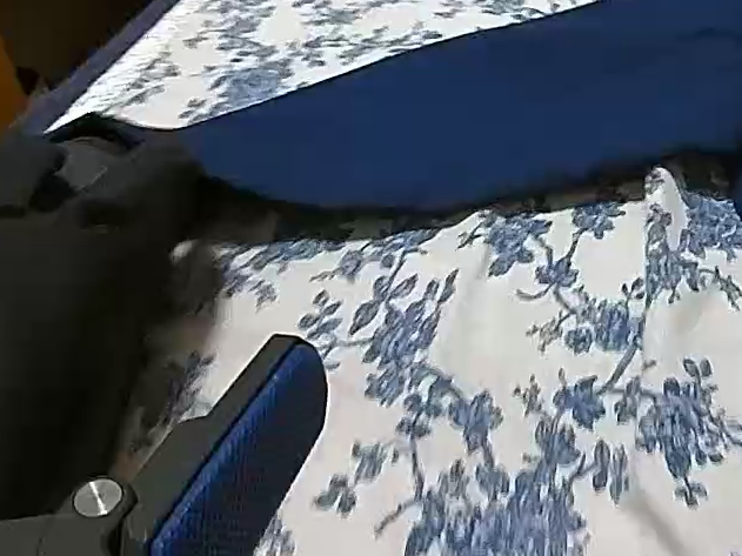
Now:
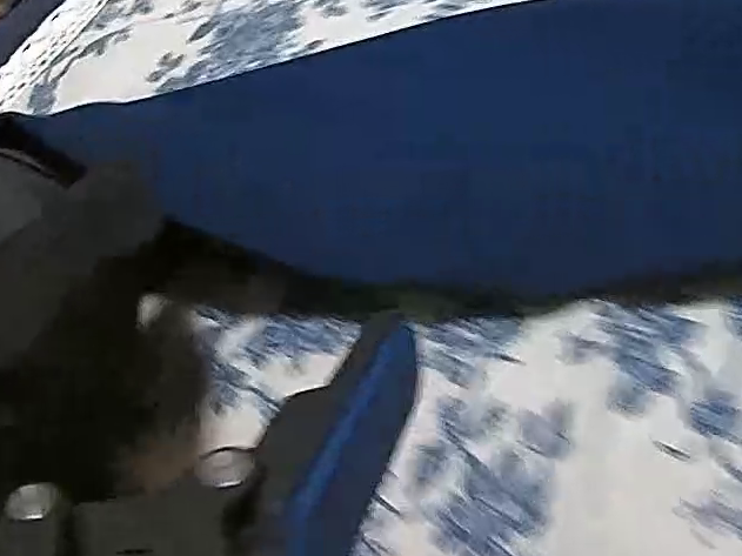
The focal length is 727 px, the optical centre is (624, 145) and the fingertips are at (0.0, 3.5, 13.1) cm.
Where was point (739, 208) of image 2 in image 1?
[582, 146]
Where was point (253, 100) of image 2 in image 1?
[258, 117]
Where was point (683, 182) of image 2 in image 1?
[546, 135]
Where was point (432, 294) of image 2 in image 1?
[377, 219]
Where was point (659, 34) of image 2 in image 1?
[544, 50]
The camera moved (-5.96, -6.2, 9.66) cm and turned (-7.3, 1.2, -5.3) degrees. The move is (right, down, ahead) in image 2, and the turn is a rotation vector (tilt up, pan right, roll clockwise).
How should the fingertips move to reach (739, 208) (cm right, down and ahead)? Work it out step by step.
In image 1: (582, 146)
Lens distortion: small
With the camera's turn undone = (582, 146) rotated by (7.3, -1.2, 5.3) degrees = (571, 48)
Shift in x = 571 - 739 = -168 px
Pixels from centre = 571 - 624 = -53 px
Depth = (focal length * move right - pixels from centre * move ahead) / shift = (727 * (-5.96) - (-53) * 9.66) / (-168) = (-4332.92 - (-511.98)) / (-168) = -3820.94 / (-168) = 22.7 cm
Right of the camera = (x - centre x) * depth / focal length = (739 - 624) * 22.7 / 727 = 3.6 cm
Down from the camera = (y - centre y) * depth / focal length = (208 - 145) * 22.7 / 727 = 2.0 cm
From the fingertips = (right, down, depth) - fingertips = (3.6, 2.0, 22.7) - (0.0, 3.5, 13.1) = (3.6, -1.5, 9.6) cm
Would closing now pinch that exact spot? no
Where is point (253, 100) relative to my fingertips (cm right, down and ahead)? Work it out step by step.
In image 1: (258, 117)
Lens distortion: large, but it mostly cancels out here
With the camera's turn undone = (258, 117) rotated by (7.3, -1.2, 5.3) degrees = (241, -13)
Shift in y = -13 - 100 = -113 px
Pixels from centre = -13 - 145 = -158 px
Depth = (focal length * move down - pixels from centre * move ahead) / shift = (727 * (-6.2) - (-158) * 9.66) / (-113) = (-4507.4 - (-1526.28)) / (-113) = -2981.12 / (-113) = 26.4 cm
Right of the camera ≈ -14.9 cm
Down from the camera ≈ -1.8 cm
From the fingertips = (right, down, depth) - fingertips = (-14.9, -1.8, 26.4) - (0.0, 3.5, 13.1) = (-14.9, -5.3, 13.3) cm
Would closing now pinch that exact spot? no
